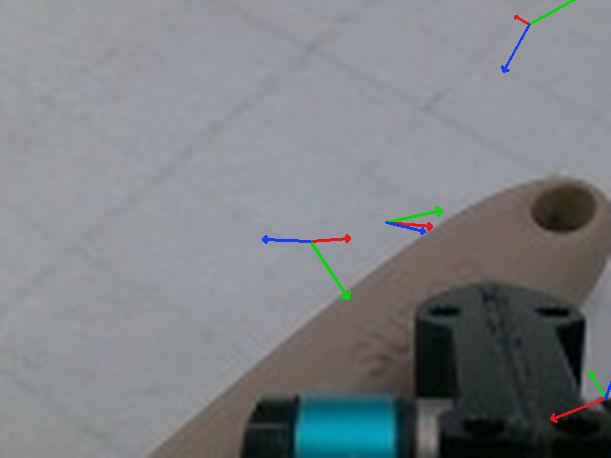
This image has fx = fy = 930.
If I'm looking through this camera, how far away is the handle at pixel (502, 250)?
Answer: 0.117 m
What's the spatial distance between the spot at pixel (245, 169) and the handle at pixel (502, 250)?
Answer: 0.047 m
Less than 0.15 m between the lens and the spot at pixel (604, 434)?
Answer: Yes
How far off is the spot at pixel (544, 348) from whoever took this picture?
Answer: 0.087 m
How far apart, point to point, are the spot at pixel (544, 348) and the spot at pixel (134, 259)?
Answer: 0.067 m
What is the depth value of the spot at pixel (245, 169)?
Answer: 0.148 m
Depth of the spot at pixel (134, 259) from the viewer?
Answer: 0.134 m
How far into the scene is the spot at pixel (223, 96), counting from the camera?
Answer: 0.159 m
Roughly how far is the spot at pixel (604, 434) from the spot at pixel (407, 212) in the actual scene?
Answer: 0.076 m
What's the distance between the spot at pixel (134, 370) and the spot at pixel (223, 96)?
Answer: 0.055 m
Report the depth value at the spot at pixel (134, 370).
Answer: 0.122 m
